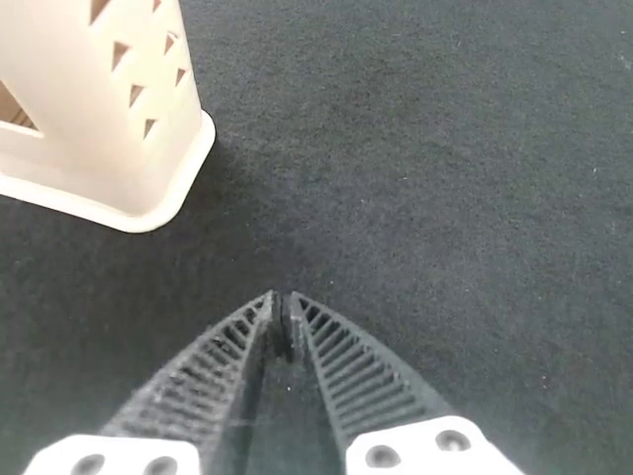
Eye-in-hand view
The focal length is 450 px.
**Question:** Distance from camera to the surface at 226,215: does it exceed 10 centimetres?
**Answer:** Yes.

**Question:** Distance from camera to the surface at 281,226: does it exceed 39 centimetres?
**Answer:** No.

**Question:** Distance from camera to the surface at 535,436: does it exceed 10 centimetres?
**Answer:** Yes.

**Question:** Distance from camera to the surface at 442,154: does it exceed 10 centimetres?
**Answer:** Yes.

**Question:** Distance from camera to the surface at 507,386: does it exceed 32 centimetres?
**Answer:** No.

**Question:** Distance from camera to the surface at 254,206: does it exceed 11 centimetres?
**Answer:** Yes.

